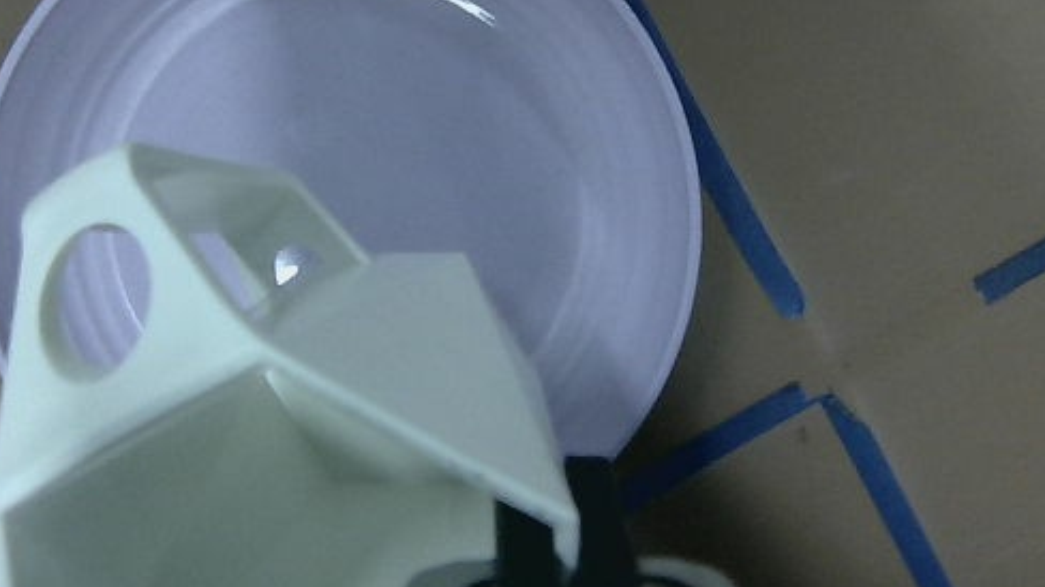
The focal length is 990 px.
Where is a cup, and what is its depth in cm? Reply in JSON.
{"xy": [277, 457], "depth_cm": 18.9}
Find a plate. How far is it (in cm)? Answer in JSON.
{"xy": [397, 108], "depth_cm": 27.9}
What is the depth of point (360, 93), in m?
0.28
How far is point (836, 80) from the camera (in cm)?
29.1
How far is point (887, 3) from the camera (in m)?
0.29
